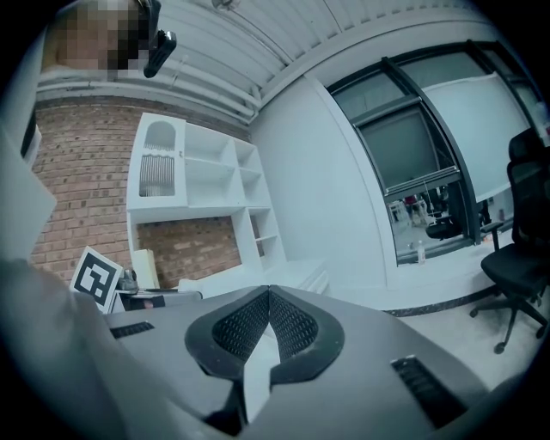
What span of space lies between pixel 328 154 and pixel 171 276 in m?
1.530

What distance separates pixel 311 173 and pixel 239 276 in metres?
1.055

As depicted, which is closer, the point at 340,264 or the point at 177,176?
the point at 177,176

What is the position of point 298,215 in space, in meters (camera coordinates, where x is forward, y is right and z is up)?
(1.256, 0.235, 0.049)

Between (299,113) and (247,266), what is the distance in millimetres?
1571

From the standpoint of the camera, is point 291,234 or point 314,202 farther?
point 291,234

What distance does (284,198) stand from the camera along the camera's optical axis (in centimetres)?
133.2

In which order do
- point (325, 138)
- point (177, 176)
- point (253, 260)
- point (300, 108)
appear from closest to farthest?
point (177, 176) → point (253, 260) → point (325, 138) → point (300, 108)

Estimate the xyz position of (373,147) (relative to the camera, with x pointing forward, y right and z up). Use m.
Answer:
(1.010, 0.980, 0.724)

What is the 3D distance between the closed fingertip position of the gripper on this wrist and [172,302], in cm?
15.7

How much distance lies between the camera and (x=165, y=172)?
580 mm

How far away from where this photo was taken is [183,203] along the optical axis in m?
0.583

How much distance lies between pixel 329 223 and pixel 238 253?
834mm

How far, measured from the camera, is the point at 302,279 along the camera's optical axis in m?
0.615

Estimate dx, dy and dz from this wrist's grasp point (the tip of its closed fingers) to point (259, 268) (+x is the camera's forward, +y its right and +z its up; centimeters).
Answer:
(76.7, -10.1, -28.4)

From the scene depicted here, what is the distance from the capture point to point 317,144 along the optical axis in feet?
3.557

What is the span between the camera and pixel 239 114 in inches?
51.31

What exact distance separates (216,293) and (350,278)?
1.062 meters

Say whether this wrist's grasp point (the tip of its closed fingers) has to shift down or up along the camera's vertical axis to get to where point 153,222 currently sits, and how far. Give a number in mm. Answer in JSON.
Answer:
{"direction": "up", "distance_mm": 41}

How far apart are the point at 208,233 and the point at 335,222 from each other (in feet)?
3.417

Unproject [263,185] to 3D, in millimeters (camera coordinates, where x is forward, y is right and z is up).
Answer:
(1126, -99, 311)

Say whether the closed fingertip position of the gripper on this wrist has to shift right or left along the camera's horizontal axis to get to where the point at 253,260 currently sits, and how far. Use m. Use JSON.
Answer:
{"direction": "left", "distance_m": 0.149}

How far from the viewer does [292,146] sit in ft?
4.035

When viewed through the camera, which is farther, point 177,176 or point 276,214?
point 276,214

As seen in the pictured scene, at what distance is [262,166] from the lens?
4.827 ft

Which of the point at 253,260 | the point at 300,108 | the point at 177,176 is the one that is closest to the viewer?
the point at 177,176

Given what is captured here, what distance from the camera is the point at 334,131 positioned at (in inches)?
38.48
